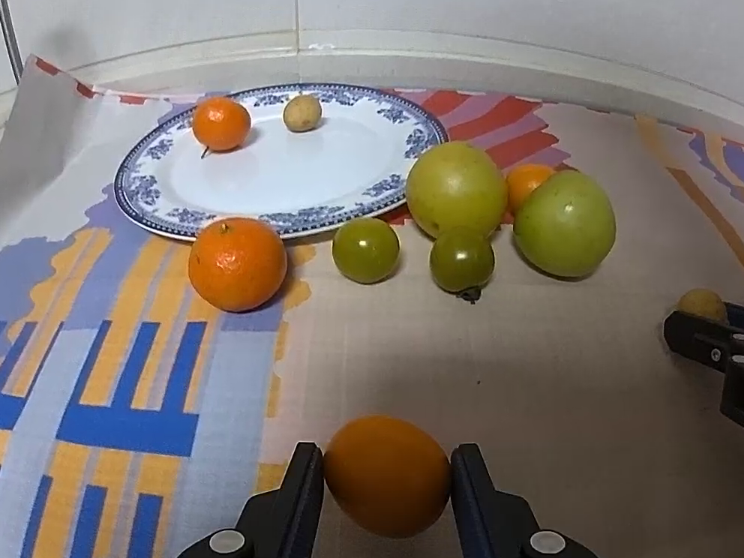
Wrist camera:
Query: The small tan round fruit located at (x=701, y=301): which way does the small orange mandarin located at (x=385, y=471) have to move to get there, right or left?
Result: right
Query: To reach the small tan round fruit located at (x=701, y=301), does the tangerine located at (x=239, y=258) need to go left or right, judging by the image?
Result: right
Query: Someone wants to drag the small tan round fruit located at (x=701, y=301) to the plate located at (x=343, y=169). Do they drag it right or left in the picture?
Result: left
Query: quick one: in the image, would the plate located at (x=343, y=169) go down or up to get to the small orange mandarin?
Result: down
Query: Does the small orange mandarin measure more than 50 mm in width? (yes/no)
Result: no
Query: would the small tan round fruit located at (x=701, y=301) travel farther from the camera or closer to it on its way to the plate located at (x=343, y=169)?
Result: farther
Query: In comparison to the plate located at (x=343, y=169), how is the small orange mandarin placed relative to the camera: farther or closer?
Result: closer
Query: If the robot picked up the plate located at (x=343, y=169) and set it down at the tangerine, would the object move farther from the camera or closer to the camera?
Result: closer
